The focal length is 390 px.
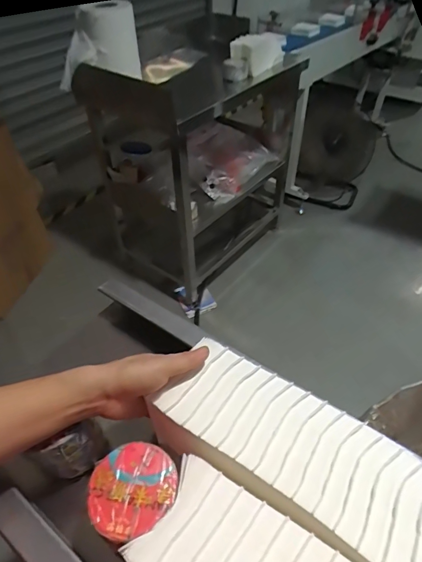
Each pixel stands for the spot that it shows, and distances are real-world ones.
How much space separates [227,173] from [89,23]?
0.729m

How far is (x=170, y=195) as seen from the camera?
1.620 meters

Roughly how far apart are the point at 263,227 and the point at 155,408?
1.831 m

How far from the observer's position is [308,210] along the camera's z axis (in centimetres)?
226.5

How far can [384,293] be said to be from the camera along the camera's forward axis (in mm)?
1830

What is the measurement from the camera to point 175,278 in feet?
6.115

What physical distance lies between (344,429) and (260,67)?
1446 mm

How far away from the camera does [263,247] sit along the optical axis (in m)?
2.128

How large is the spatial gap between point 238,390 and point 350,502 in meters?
0.139

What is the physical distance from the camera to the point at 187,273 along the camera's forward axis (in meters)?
1.812

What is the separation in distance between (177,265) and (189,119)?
2.551ft

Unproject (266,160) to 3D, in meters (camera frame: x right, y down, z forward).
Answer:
(0.256, -0.562, 1.793)

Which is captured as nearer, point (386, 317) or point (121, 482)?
point (121, 482)

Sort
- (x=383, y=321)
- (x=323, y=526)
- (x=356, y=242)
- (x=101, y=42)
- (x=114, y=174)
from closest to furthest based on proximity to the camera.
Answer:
(x=323, y=526), (x=101, y=42), (x=114, y=174), (x=383, y=321), (x=356, y=242)

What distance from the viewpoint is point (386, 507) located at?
32.9cm

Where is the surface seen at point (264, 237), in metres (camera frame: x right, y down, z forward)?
(0.296, -0.242, 2.155)

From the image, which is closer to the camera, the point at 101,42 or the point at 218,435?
the point at 218,435

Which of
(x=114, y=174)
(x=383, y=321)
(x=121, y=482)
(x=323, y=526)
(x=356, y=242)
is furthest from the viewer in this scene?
(x=356, y=242)

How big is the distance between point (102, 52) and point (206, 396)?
1322mm

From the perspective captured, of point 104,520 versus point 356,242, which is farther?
point 356,242

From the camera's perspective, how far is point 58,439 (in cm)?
38.1

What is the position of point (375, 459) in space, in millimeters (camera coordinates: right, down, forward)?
(152, 165, 357)

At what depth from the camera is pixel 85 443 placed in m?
0.412
